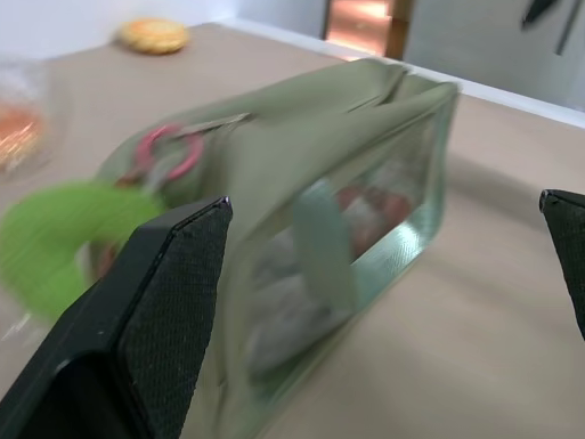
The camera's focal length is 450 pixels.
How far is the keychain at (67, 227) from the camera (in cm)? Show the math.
Physical span ≈ 4.8 cm
Edges: (9, 288), (110, 184)
Span in pixels = sqrt((110 - 9)^2 + (288 - 184)^2) = 145 px
Depth = focal length * physical span / span in pixels = 450 * 4.8 / 145 = 14.9 cm
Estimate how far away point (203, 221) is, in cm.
8.7
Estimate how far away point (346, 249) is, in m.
0.207
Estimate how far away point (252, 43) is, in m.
0.847
